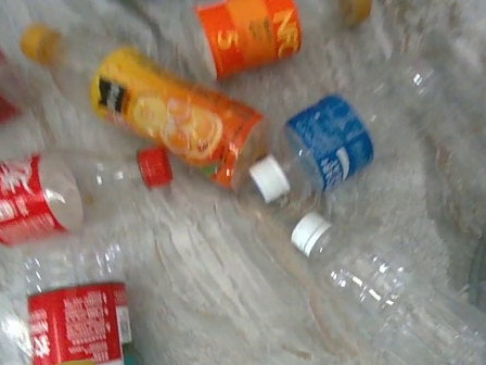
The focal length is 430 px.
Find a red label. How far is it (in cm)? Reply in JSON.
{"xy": [12, 206], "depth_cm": 28.5}
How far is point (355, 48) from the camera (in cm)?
39.0
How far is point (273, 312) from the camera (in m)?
0.339
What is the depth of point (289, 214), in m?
0.355
